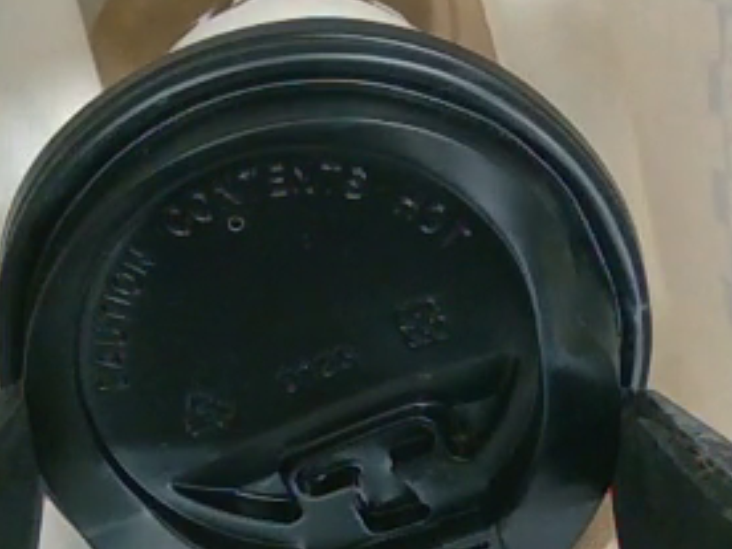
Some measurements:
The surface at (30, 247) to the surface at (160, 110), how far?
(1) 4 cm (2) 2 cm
2
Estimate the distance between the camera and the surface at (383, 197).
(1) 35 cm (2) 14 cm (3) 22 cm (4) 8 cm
2
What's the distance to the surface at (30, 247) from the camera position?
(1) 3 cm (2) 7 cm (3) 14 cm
3
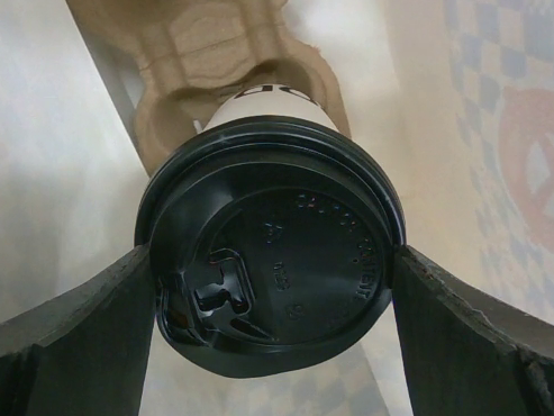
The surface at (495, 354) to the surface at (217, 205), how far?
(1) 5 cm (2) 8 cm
2
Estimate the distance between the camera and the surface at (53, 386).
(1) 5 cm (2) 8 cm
2
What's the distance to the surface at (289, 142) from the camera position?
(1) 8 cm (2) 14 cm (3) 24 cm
2
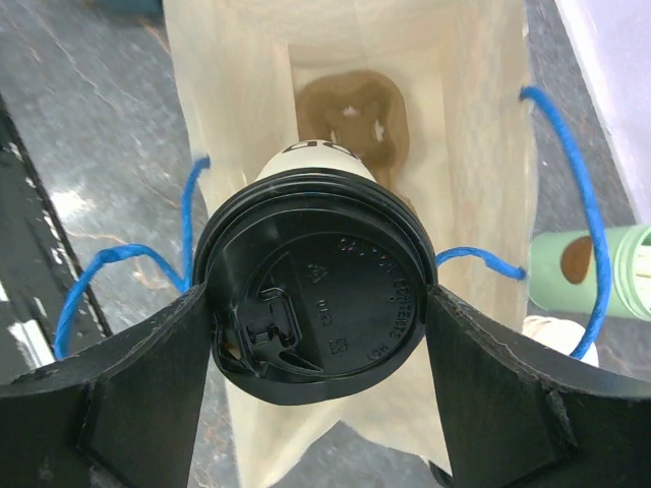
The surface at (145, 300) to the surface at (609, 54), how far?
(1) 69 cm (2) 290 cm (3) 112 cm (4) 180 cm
1
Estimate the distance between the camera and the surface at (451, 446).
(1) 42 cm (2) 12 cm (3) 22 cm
2
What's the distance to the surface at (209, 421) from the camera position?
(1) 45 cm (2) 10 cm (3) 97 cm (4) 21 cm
1
